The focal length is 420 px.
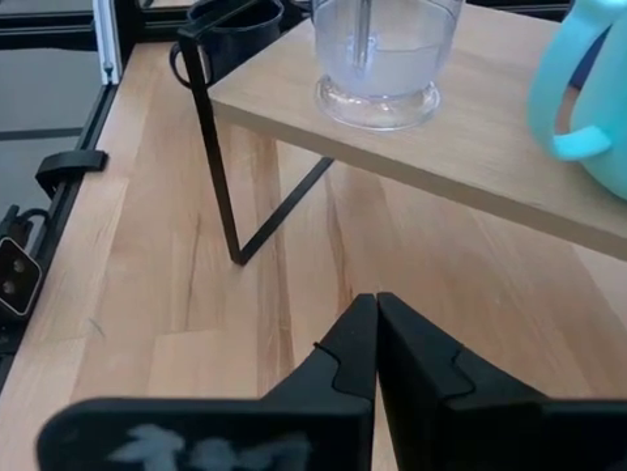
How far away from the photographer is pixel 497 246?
1.122ft

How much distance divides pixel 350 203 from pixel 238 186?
10.7 cm

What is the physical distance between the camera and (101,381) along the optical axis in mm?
277

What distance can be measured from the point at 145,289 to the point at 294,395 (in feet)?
0.967

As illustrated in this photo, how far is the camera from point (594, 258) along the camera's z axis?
1.084 ft

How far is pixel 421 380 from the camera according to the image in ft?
0.211

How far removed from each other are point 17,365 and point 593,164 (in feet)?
1.153

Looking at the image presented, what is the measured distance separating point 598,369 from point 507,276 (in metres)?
0.086

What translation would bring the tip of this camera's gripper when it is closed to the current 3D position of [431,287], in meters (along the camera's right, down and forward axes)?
(0.075, 0.020, 0.209)

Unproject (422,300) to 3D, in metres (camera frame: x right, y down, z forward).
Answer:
(0.081, 0.048, 0.310)

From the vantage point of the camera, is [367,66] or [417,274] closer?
[367,66]

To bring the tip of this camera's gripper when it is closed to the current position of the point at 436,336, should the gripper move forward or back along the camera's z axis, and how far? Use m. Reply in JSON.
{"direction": "back", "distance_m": 0.032}

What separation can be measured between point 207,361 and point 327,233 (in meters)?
0.140

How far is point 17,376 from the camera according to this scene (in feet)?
0.923

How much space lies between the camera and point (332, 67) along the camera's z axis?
19.8 cm

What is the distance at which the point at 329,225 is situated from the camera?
363 millimetres

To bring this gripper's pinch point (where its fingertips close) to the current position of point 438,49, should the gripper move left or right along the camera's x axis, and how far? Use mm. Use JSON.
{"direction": "right", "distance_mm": 40}

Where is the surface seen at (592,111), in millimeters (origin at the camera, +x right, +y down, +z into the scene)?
(107, -48, 157)

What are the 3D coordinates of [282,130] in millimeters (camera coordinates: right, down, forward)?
(-15, -53, 213)

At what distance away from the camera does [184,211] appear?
1.240 ft

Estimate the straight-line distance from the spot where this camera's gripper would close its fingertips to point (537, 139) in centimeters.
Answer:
9.3

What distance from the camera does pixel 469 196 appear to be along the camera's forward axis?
0.180 metres

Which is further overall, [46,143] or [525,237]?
[46,143]

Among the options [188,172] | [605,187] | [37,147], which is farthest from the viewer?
[37,147]

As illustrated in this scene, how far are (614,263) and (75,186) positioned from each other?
47.7cm

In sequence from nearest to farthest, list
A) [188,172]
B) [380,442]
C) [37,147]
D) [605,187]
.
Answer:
[605,187] → [380,442] → [188,172] → [37,147]
